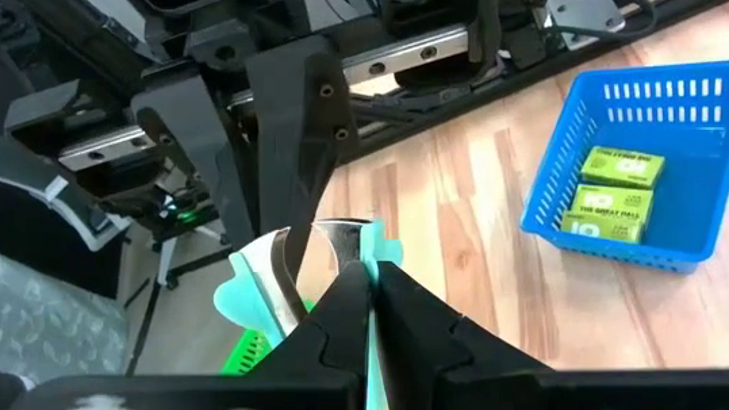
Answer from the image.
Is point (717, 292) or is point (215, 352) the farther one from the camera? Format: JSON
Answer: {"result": "point (215, 352)"}
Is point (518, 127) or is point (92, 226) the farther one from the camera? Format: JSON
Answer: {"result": "point (92, 226)"}
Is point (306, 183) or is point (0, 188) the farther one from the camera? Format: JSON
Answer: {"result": "point (0, 188)"}
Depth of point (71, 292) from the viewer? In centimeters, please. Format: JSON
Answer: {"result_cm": 213}
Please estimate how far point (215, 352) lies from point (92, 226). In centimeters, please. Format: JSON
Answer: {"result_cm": 79}
